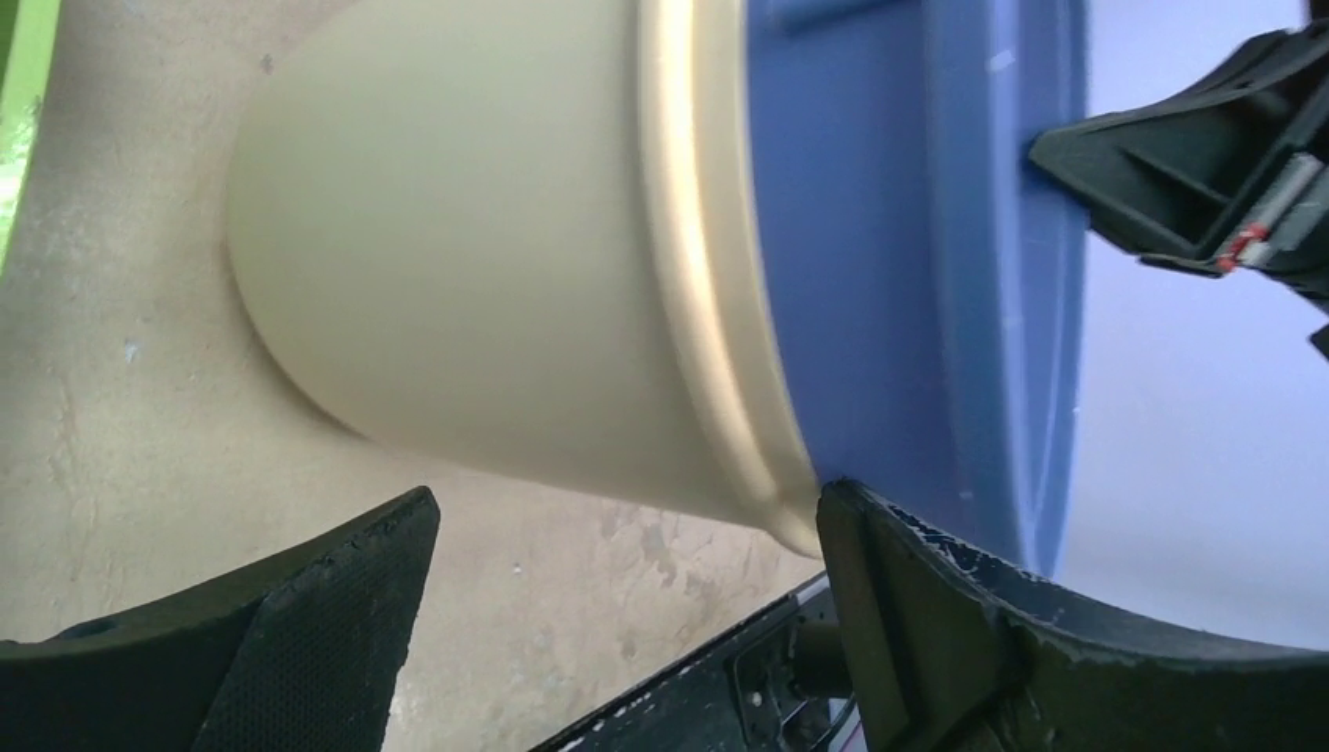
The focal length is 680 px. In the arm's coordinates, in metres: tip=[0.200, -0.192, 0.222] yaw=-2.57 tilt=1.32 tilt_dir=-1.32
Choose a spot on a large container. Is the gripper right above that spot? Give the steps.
Large container: at (749, 343)
Going straight down, the gripper lands at: (639, 496)
Gap right in the picture ≈ -0.015 m (measured parallel to the ground, though from here the point appears right of the landing spot)
Gap up in the picture ≈ 0.021 m
Picture right, in the arm's axes = (cos(yaw), sin(yaw)) = (cos(-2.57), sin(-2.57)) = (-0.841, -0.541)
Picture up, in the arm's axes = (-sin(yaw), cos(yaw)) = (0.541, -0.841)
Move = gap right × picture right + gap up × picture up = -0.015 × (-0.841, -0.541) + 0.021 × (0.541, -0.841) = (0.024, -0.010) m
Goal = tip + move = (0.200, -0.192) + (0.024, -0.010) = (0.224, -0.202) m
Length of the move = √(0.024² + (-0.010)²) = 0.026 m
Lined up (within 0.02 m)? 0.026 ≥ 0.02, so no
